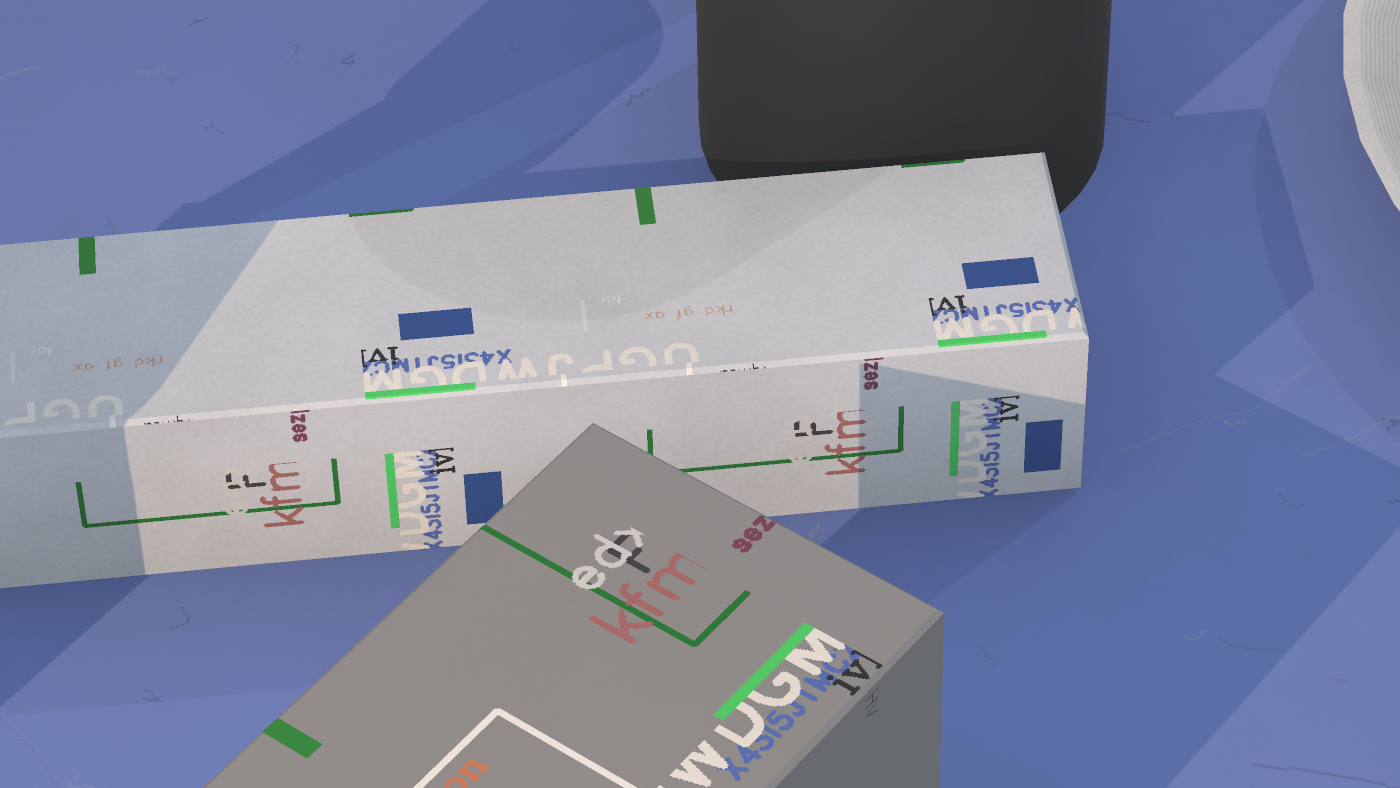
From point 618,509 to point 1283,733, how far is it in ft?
0.416

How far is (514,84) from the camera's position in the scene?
0.897m

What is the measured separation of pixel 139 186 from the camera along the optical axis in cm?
88.0

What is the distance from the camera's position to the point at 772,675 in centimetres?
70.1

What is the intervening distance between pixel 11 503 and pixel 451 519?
0.072m

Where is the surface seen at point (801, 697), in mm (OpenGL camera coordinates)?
(14, -43, -698)

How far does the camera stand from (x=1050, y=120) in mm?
852

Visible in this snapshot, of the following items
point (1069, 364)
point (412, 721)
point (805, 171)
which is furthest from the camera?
point (805, 171)

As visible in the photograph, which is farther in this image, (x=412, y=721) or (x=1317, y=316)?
(x=1317, y=316)

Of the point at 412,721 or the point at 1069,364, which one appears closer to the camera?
the point at 412,721

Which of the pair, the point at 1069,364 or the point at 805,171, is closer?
the point at 1069,364

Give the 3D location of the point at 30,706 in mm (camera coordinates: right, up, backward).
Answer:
(-108, -50, -794)

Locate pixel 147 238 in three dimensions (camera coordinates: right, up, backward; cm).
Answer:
(-9.1, 2.6, -81.7)

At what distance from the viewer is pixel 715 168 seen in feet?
2.878

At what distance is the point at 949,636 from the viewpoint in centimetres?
80.1

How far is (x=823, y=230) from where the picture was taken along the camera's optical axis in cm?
81.6

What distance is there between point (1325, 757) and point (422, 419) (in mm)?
154

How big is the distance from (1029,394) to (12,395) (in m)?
0.165

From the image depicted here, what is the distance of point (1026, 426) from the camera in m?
0.811

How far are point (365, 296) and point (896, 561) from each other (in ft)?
0.320

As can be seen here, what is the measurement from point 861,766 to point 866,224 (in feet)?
0.441

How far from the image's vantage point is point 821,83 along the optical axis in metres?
0.837

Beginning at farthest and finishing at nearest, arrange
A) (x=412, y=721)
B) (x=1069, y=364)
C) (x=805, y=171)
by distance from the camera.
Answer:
(x=805, y=171), (x=1069, y=364), (x=412, y=721)
